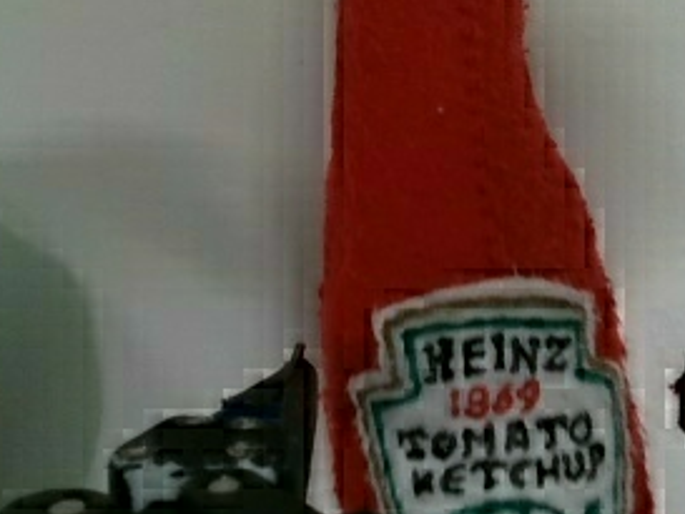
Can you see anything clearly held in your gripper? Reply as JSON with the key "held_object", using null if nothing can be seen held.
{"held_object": null}
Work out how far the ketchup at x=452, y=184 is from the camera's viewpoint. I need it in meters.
0.159
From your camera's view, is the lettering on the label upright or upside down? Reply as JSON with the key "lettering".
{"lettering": "upright"}
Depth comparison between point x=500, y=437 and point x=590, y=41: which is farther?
point x=590, y=41
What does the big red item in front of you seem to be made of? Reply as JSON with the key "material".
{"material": "felt or a similar fuzzy fabric"}
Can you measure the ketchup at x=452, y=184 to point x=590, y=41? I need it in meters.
0.074
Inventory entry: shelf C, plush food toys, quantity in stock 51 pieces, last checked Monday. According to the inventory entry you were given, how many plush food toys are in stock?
51 pieces
